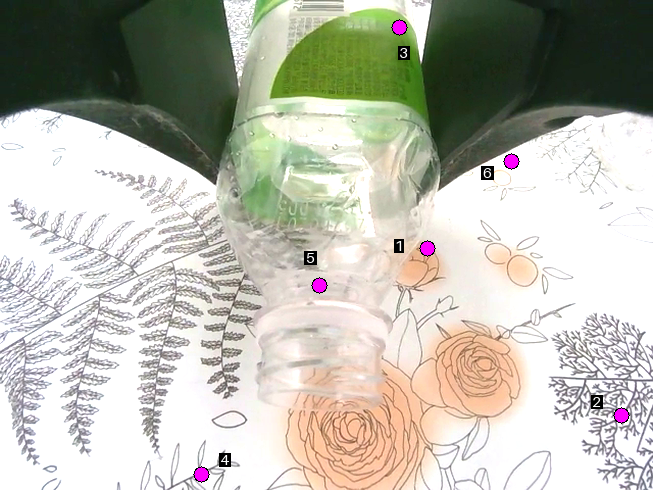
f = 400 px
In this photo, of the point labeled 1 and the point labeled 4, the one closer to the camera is the point labeled 4.
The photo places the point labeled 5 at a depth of 11.6 centimetres.
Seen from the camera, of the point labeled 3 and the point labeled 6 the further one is the point labeled 6.
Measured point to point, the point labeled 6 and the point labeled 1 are 6.0 centimetres apart.
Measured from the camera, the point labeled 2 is 12.1 centimetres away.
